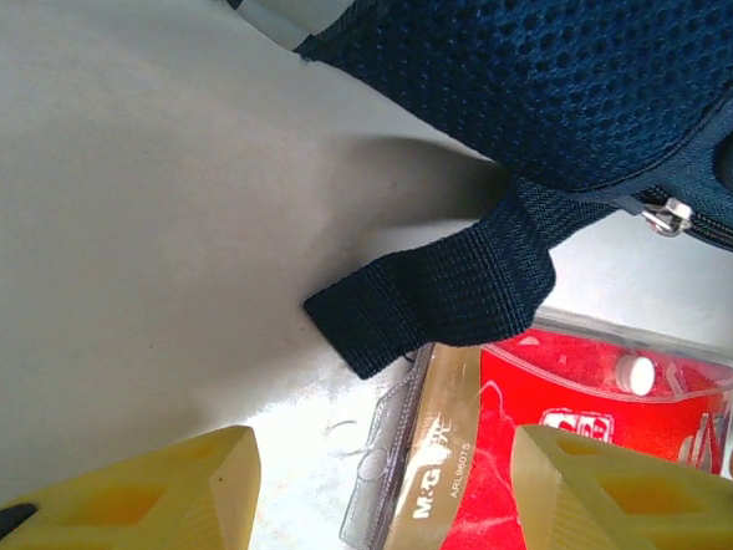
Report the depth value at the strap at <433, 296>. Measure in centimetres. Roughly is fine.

The camera is 11 cm from the strap at <433, 296>.

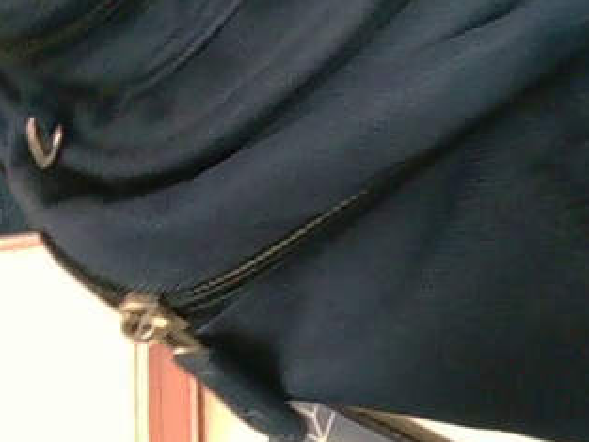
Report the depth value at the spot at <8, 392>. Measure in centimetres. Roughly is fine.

The camera is 25 cm from the spot at <8, 392>.

